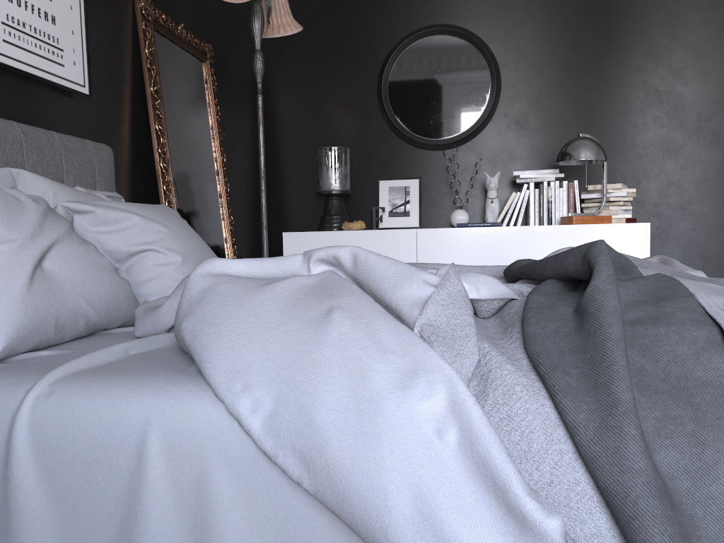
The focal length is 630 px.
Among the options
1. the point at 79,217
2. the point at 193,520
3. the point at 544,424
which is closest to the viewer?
the point at 544,424

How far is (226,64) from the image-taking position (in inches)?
188

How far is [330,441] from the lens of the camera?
0.98m

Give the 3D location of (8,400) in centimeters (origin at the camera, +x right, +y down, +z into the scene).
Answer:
(-66, 22, 116)

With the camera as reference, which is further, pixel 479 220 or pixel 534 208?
pixel 479 220

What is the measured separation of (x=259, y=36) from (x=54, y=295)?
2.38 meters

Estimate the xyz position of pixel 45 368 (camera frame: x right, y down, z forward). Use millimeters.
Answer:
(-648, 173, 1283)

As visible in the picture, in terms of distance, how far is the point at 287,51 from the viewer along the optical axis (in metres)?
4.89

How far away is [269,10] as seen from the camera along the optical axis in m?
3.66

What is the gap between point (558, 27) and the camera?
15.0 feet

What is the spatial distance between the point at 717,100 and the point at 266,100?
10.9 ft

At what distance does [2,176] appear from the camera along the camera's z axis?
211 cm

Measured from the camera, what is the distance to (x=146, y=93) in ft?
11.4

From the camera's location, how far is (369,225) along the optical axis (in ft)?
16.1

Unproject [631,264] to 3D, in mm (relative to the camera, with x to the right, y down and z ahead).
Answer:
(574, -42, 1333)

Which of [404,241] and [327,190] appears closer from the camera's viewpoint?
[404,241]

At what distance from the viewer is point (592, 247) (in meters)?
1.19

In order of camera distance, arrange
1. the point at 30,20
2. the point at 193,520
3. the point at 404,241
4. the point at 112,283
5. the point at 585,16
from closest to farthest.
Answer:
1. the point at 193,520
2. the point at 112,283
3. the point at 30,20
4. the point at 404,241
5. the point at 585,16

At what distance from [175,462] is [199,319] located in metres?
0.28

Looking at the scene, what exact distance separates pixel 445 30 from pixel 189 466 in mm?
4267

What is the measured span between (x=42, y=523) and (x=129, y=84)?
110 inches

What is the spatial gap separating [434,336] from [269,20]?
309 centimetres

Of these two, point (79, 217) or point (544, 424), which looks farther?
point (79, 217)
